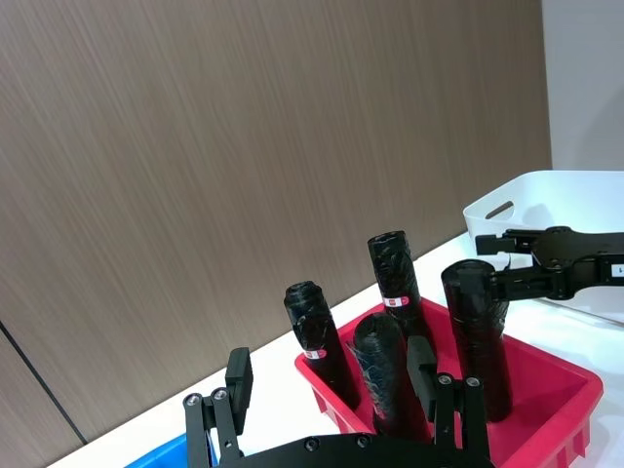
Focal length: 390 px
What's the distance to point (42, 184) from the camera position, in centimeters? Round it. 45 centimeters
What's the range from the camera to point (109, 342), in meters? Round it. 0.51 meters
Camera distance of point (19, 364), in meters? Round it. 0.46 meters
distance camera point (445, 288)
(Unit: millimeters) 335 millimeters
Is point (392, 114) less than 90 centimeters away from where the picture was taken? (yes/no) Yes
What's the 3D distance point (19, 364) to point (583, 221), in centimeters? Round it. 82 centimeters
